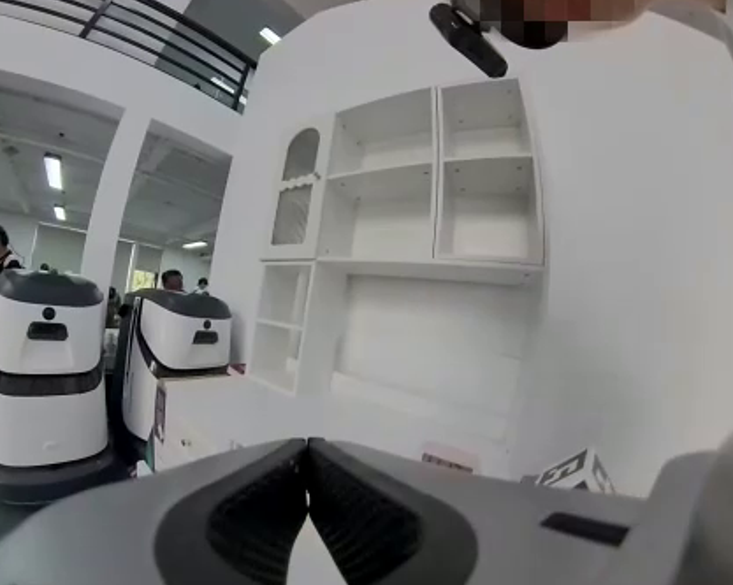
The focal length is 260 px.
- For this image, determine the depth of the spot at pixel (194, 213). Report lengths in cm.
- 361.1 cm
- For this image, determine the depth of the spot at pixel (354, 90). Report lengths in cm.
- 135.7 cm
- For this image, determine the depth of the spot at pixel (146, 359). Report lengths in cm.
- 102.3 cm
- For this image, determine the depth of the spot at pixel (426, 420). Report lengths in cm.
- 90.5 cm
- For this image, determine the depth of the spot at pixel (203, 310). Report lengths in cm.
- 124.1 cm
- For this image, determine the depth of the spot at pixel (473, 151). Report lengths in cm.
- 97.9 cm
